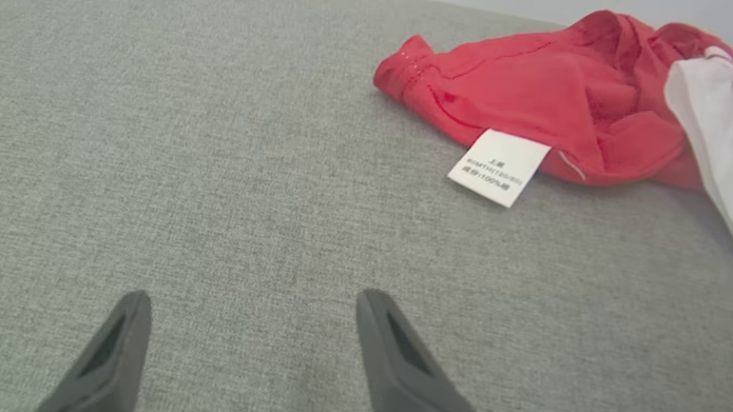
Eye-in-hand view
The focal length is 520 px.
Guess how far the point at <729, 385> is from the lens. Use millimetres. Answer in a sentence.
It's 181 mm away.
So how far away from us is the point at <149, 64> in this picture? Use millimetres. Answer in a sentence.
The depth is 245 mm.
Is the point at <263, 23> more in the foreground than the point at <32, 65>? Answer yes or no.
No.
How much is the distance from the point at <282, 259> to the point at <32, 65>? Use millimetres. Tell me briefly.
Around 166 mm, point to point.
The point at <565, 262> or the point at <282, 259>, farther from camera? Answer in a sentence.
The point at <565, 262> sits farther back.
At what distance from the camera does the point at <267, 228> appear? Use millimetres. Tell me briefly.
181 mm from the camera.
